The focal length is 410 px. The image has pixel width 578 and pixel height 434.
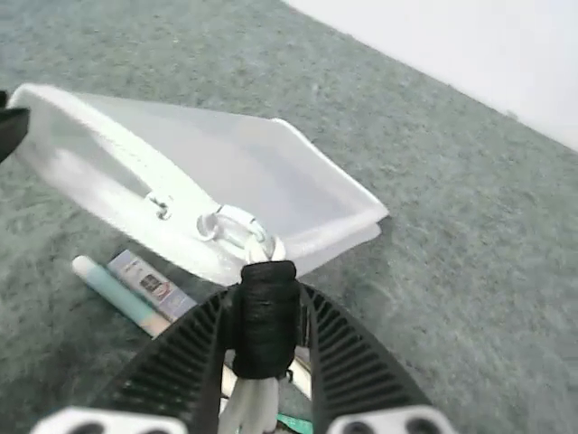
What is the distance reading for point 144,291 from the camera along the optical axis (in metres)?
0.255

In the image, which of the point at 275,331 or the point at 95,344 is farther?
the point at 95,344

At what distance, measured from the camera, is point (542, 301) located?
31.9 cm

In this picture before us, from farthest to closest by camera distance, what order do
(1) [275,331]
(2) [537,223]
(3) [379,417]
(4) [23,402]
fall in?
1. (2) [537,223]
2. (4) [23,402]
3. (1) [275,331]
4. (3) [379,417]

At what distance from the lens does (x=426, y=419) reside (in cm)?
7.8

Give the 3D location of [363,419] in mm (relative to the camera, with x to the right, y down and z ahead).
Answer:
(12, 37, 76)

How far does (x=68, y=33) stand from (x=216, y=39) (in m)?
0.145

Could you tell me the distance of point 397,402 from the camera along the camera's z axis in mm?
83

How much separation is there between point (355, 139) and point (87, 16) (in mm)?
308

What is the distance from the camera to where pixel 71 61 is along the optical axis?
1.256 feet

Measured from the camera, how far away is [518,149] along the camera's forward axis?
0.413m

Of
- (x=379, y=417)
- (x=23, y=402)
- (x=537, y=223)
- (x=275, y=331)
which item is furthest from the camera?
(x=537, y=223)

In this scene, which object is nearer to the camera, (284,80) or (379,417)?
(379,417)

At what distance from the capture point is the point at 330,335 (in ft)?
0.350

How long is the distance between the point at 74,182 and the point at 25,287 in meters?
0.126

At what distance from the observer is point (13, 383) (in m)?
0.224

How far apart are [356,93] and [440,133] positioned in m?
0.094

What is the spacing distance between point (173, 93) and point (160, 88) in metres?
0.014

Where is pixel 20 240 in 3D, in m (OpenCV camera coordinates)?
(-0.183, 0.015, 0.270)

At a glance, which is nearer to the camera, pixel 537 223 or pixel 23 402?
pixel 23 402

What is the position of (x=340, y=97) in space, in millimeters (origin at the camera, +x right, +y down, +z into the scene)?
(44, -123, 417)

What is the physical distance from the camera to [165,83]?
1.265 feet

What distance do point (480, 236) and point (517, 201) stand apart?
0.063m
